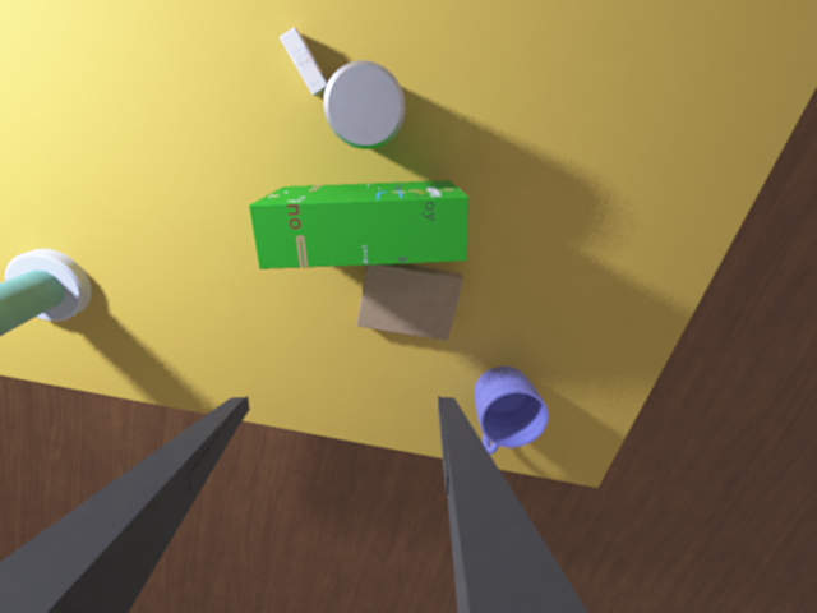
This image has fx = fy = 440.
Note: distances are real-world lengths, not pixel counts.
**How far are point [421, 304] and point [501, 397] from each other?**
200 millimeters.

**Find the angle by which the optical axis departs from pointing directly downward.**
22°.

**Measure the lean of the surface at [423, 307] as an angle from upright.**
90°.

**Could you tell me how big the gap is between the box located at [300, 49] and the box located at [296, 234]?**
95 millimeters.

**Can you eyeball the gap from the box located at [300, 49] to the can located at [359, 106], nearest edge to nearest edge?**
11 millimeters.

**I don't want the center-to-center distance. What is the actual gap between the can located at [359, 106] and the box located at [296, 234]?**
42 millimeters.

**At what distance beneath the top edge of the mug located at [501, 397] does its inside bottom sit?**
69 millimeters.

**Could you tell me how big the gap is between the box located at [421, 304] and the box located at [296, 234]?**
30 millimeters.

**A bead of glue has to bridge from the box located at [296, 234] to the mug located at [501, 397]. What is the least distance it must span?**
207 millimeters.

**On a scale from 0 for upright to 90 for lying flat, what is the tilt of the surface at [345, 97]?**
90°.

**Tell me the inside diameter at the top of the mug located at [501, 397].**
84 millimeters.

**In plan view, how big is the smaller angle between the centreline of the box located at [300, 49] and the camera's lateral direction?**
61°.

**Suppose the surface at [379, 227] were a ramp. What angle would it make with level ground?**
0°.

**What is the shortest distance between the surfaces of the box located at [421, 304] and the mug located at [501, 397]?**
84 millimeters.

